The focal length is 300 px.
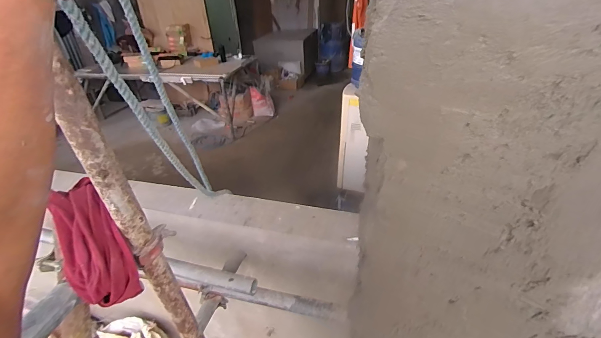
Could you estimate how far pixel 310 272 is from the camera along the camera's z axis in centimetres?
110.5

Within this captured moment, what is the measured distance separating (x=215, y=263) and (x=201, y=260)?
0.231 feet

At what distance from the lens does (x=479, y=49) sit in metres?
0.22

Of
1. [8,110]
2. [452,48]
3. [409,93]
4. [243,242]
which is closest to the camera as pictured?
[8,110]

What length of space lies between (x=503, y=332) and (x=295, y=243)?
71.6 cm

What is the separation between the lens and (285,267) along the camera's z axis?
112.1cm

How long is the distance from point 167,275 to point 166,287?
3.2cm

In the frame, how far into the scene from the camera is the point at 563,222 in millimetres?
264

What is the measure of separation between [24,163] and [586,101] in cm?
38.3

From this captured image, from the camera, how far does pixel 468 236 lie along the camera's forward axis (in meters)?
0.30

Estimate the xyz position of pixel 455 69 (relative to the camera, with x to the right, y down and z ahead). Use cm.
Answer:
(11.7, -7.5, 22.8)

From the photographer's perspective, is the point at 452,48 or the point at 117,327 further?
the point at 117,327

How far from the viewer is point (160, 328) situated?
1628 mm

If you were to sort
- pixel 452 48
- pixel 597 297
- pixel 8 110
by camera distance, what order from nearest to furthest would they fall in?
pixel 8 110, pixel 452 48, pixel 597 297

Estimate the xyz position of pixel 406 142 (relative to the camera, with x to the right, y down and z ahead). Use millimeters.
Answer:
(95, -24, 271)

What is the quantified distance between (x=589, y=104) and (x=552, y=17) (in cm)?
7.1

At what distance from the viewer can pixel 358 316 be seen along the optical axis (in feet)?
1.37

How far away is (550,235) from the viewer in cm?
27.5

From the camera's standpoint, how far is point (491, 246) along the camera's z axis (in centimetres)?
29.8

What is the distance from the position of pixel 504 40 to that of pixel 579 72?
0.06 meters

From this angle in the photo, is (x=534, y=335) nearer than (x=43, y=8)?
No

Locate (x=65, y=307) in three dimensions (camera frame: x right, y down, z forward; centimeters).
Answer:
(-38.5, 22.7, 49.7)

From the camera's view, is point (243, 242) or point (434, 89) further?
point (243, 242)
